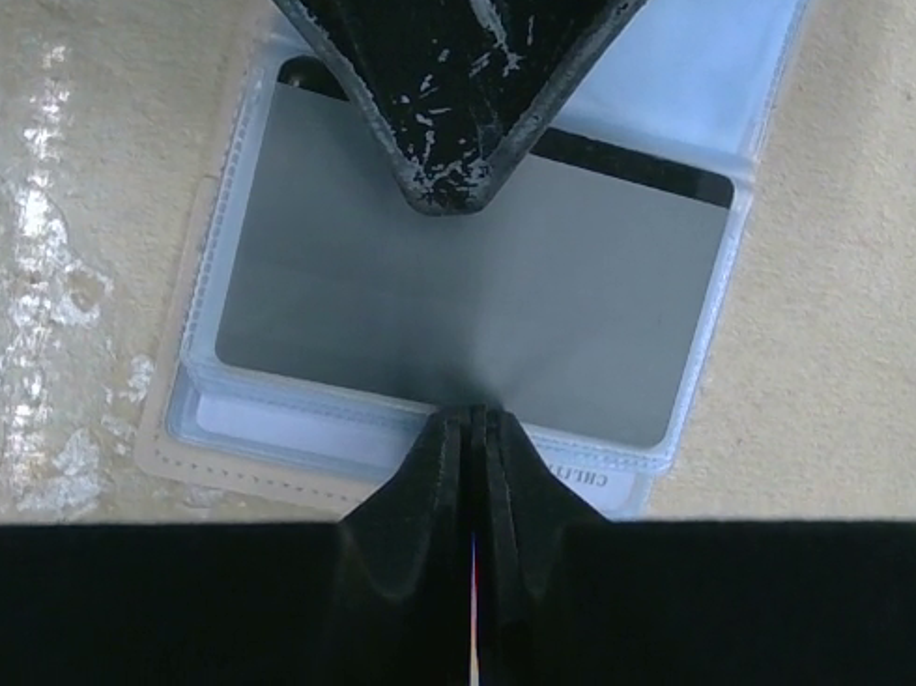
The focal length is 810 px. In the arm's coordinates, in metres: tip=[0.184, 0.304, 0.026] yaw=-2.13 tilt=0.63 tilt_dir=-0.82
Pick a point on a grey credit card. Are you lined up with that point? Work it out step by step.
Grey credit card: at (518, 307)
Going straight down, the gripper lands at: (463, 366)
Error right in the picture: about 0.011 m
Error up in the picture: about 0.011 m
Picture right, in the arm's axes = (cos(yaw), sin(yaw)) = (cos(-2.13), sin(-2.13)) = (-0.531, -0.848)
Picture up, in the arm's axes = (-sin(yaw), cos(yaw)) = (0.848, -0.531)
Move = error right * picture right + error up * picture up = 0.011 * (-0.531, -0.848) + 0.011 * (0.848, -0.531) = (0.003, -0.015) m
Target = tip + move = (0.184, 0.304) + (0.003, -0.015) = (0.187, 0.289) m
Length of the move = sqrt(0.003^2 + (-0.015)^2) = 0.015 m
Lined up (within 0.02 m)? 0.015 < 0.02, so yes
